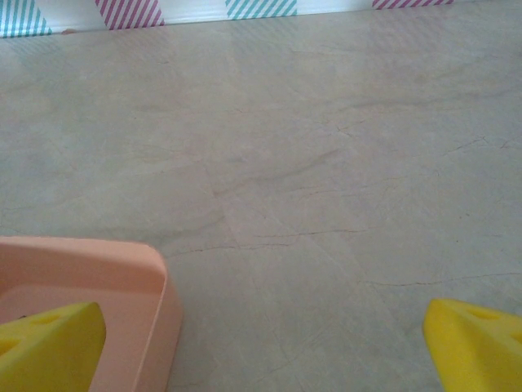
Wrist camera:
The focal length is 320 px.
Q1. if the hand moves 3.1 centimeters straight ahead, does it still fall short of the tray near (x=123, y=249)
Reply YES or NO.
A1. YES

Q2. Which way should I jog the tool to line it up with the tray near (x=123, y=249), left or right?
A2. Left

